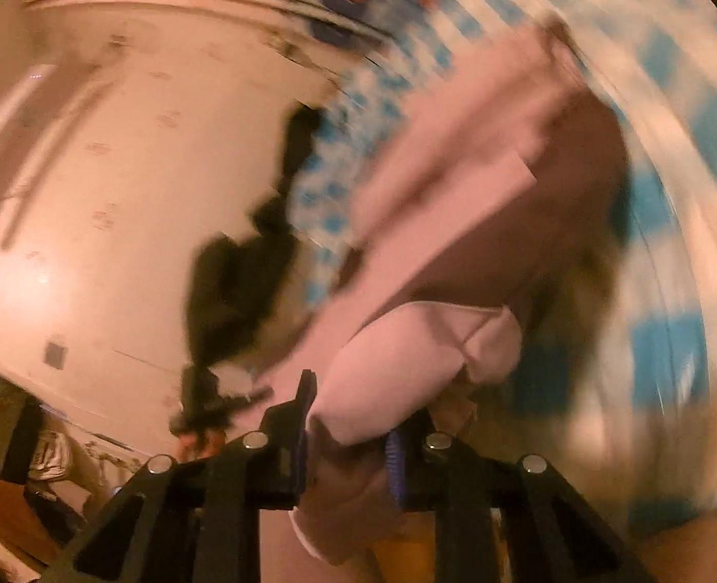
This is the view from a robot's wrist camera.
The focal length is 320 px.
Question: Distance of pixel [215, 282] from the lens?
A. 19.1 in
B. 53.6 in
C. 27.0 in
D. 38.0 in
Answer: C

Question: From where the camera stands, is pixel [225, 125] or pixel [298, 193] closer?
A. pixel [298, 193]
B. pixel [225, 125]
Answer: A

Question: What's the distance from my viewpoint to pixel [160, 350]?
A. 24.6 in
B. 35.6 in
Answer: B

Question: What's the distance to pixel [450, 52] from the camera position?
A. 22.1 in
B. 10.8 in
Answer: A

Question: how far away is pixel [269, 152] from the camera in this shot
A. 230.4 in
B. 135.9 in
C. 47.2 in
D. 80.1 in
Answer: C

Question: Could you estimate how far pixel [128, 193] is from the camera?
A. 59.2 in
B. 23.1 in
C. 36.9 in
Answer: C

